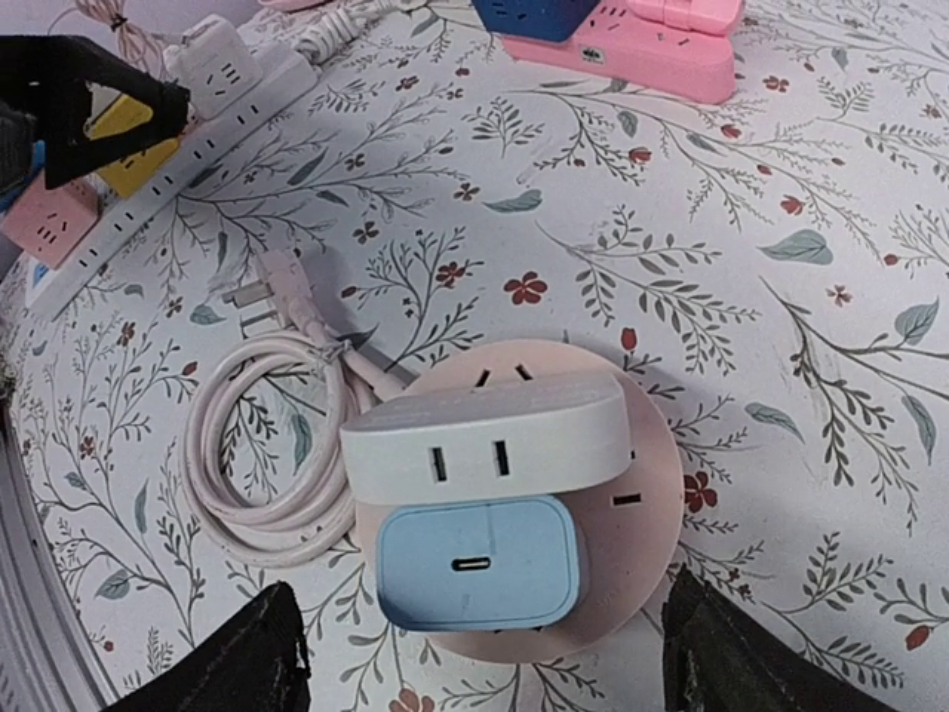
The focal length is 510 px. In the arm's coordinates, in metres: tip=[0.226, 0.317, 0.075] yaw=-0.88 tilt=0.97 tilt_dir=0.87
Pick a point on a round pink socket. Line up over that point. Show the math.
Round pink socket: pixel (627, 518)
Spot straight below the gripper: (483, 611)
Gap right in the picture ~ 0.032 m
Gap up in the picture ~ 0.025 m
Picture right, in the arm's axes = (cos(yaw), sin(yaw)) = (cos(-0.88), sin(-0.88)) = (0.637, -0.771)
Picture up, in the arm's axes = (-sin(yaw), cos(yaw)) = (0.771, 0.637)
Move = gap right * picture right + gap up * picture up = 0.032 * (0.637, -0.771) + 0.025 * (0.771, 0.637) = (0.040, -0.009) m
Goal = tip + move = (0.226, 0.317) + (0.040, -0.009) = (0.266, 0.308) m
Length of the move = sqrt(0.040**2 + (-0.009)**2) = 0.041 m
Lined up before moving (within 0.02 m)? 0.041 >= 0.02, so no
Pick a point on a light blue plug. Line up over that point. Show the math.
Light blue plug: pixel (466, 564)
Spot straight below the gripper: (483, 611)
Gap right in the picture ~ -0.003 m
Gap up in the picture ~ 0.010 m
Picture right, in the arm's axes = (cos(yaw), sin(yaw)) = (cos(-0.88), sin(-0.88)) = (0.637, -0.771)
Picture up, in the arm's axes = (-sin(yaw), cos(yaw)) = (0.771, 0.637)
Move = gap right * picture right + gap up * picture up = -0.003 * (0.637, -0.771) + 0.010 * (0.771, 0.637) = (0.006, 0.009) m
Goal = tip + move = (0.226, 0.317) + (0.006, 0.009) = (0.232, 0.326) m
Length of the move = sqrt(0.006**2 + 0.009**2) = 0.011 m
Lined up before moving (within 0.02 m)? 0.011 < 0.02, so yes
